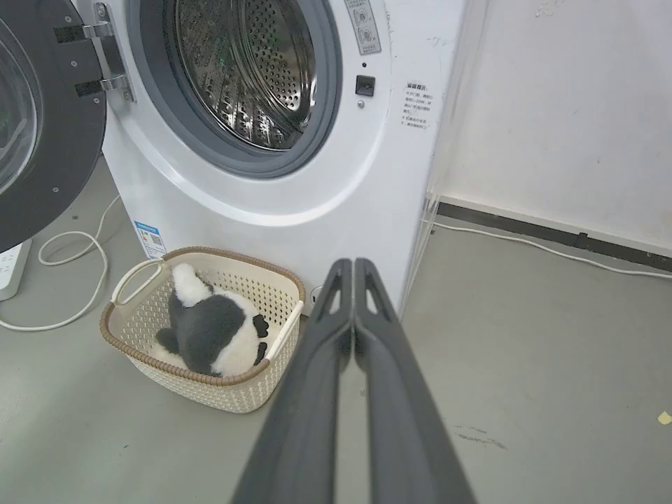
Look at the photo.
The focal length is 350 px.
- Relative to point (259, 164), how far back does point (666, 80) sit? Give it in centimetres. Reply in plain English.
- Point (666, 80) is 11 cm farther back.
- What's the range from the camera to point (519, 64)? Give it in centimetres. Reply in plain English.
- Its depth is about 75 cm.
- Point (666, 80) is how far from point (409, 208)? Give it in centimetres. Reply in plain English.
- About 68 cm.
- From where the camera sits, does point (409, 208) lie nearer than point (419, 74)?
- no
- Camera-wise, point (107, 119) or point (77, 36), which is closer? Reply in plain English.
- Point (77, 36) is in front.
